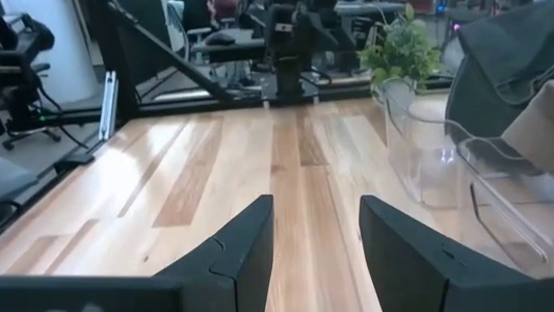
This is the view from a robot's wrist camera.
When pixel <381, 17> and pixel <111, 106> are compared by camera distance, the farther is pixel <381, 17>.
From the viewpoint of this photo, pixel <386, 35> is 621 mm away.
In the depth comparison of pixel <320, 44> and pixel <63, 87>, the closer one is pixel <320, 44>.
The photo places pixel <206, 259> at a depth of 65 mm.
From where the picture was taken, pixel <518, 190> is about 377 mm away.
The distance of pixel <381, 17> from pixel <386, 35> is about 648 mm.
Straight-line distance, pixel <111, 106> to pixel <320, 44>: 451 mm.
